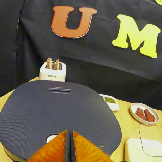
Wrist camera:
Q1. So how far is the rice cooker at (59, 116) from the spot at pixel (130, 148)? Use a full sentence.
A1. The rice cooker at (59, 116) and the spot at pixel (130, 148) sit about 30.0 centimetres from each other.

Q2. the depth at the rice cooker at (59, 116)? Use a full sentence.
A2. The estimated depth of the rice cooker at (59, 116) from the camera is 16.2 centimetres.

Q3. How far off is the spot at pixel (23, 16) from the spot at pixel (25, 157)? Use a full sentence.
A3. The estimated distance from the spot at pixel (23, 16) to the spot at pixel (25, 157) is 92.5 centimetres.

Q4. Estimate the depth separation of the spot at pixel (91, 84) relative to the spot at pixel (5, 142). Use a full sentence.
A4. Subtracting the depth of the spot at pixel (5, 142) from that of the spot at pixel (91, 84) gives 69.7 centimetres.

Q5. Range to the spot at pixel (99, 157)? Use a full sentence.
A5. The distance from the camera to the spot at pixel (99, 157) comes out to 7.7 centimetres.

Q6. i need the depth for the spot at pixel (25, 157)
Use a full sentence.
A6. From where the picture was taken, the spot at pixel (25, 157) is about 8.6 centimetres away.

